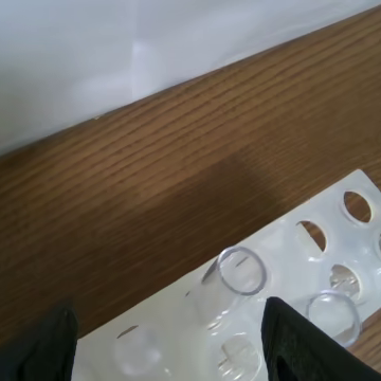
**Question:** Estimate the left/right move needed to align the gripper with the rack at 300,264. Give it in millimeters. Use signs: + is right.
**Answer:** 56

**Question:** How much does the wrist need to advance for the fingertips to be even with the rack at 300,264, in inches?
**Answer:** 2.0

